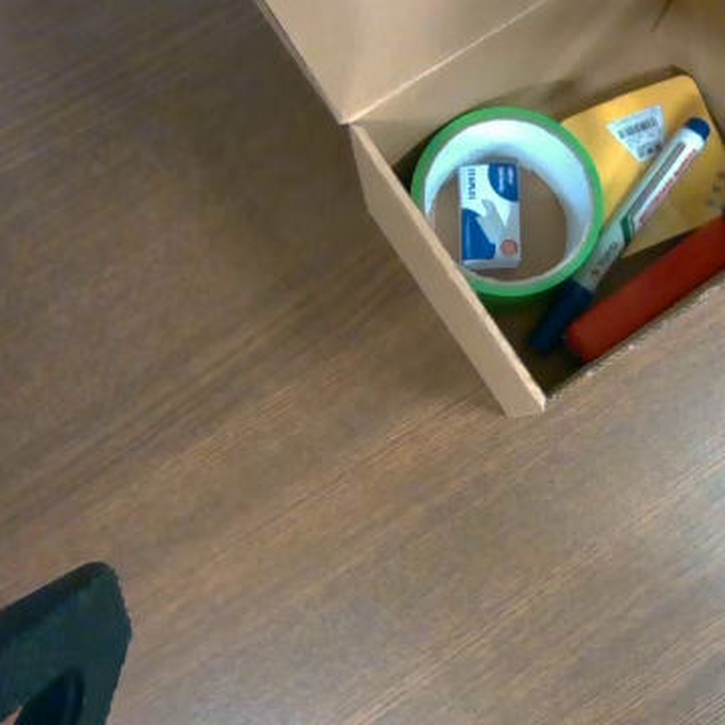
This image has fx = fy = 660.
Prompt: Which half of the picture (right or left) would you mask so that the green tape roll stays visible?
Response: Left.

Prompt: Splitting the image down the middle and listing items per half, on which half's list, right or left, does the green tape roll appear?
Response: Right.

